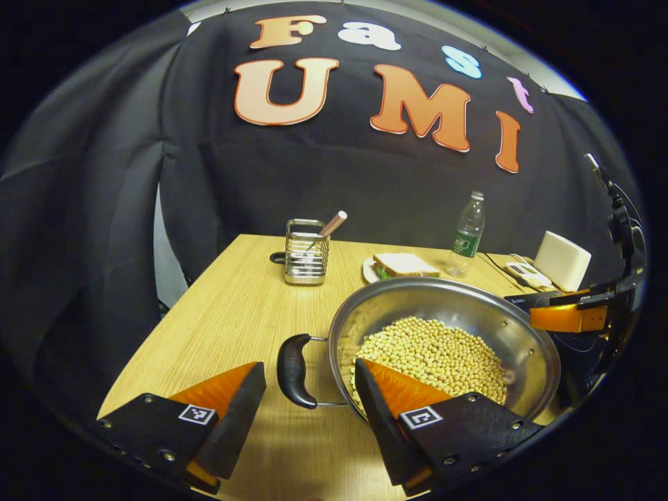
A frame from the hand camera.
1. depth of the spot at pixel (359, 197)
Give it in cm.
65.7 centimeters
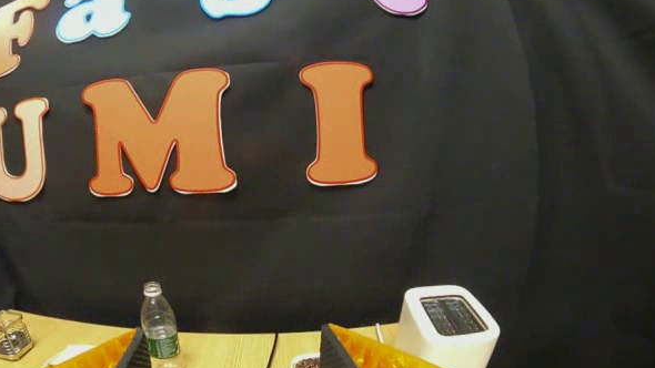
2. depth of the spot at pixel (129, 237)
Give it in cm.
71.5 centimeters
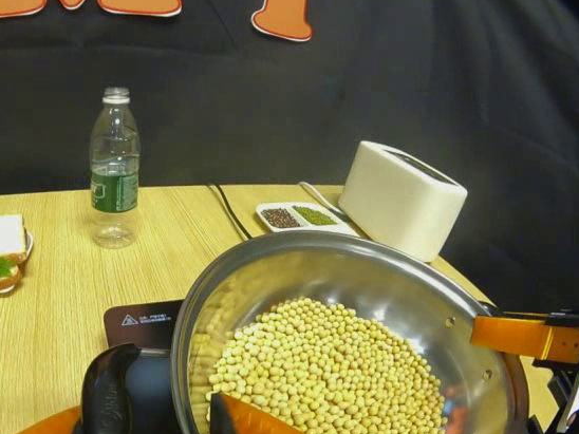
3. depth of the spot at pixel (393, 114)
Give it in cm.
78.0 centimeters
